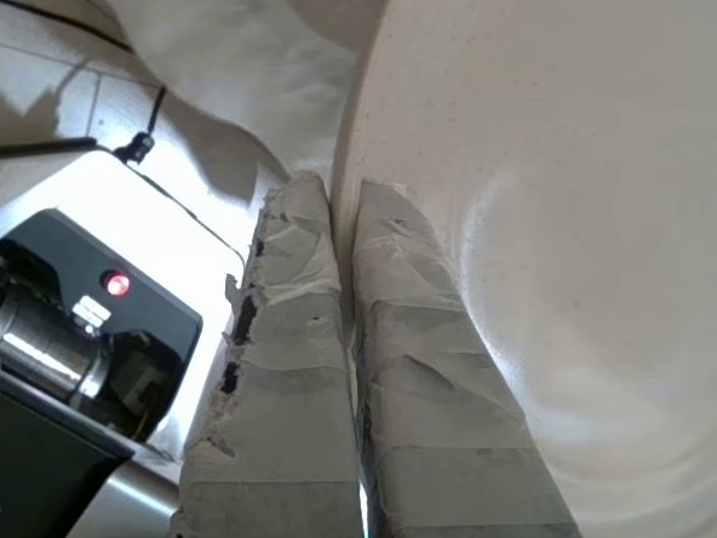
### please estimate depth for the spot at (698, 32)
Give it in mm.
184 mm

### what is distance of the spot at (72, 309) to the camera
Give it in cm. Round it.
91 cm

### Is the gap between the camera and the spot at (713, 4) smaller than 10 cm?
no

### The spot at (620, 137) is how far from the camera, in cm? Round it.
18 cm

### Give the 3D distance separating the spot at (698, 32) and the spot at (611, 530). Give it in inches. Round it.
5 in

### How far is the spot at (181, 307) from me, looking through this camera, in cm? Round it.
97 cm

